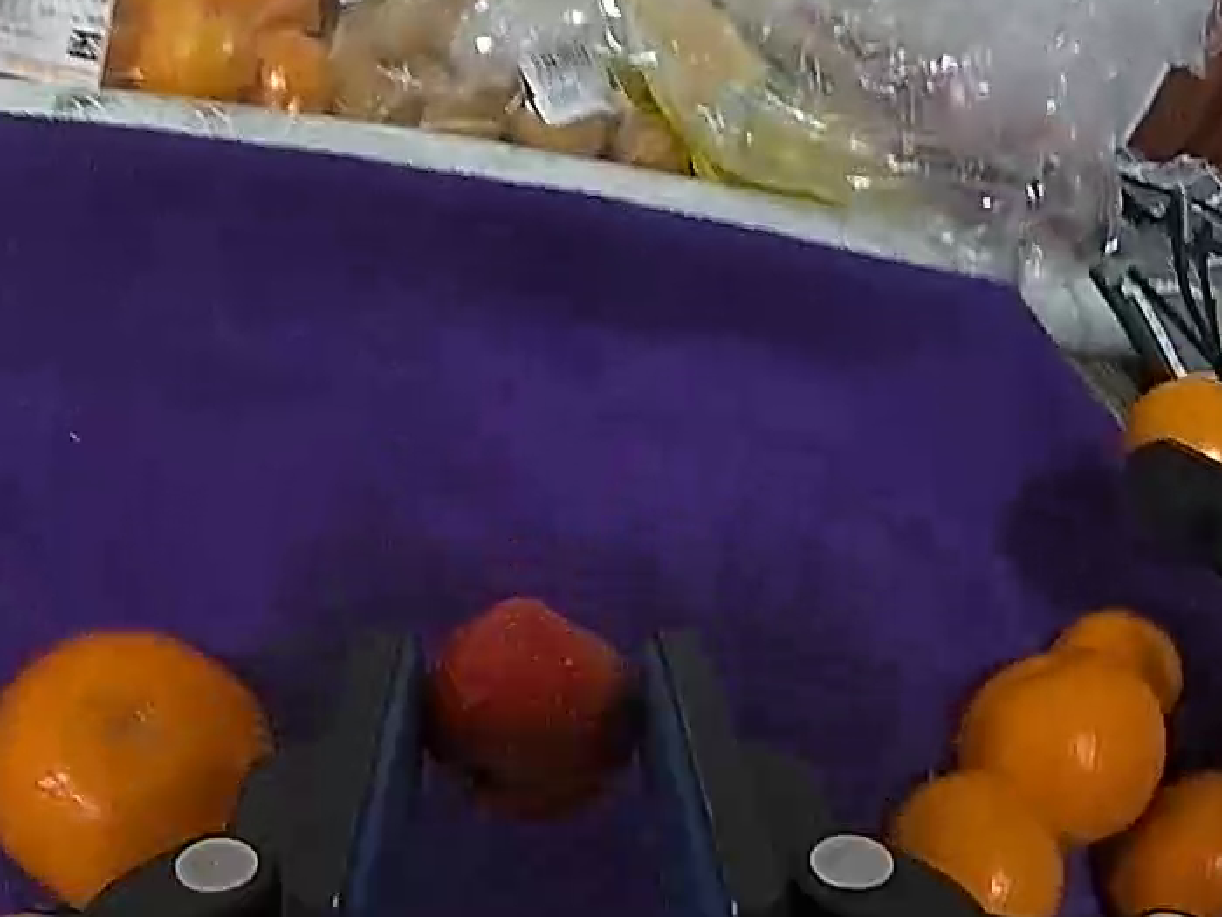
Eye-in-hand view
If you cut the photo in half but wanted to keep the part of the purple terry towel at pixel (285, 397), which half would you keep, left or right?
left
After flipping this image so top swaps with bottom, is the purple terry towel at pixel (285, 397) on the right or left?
left
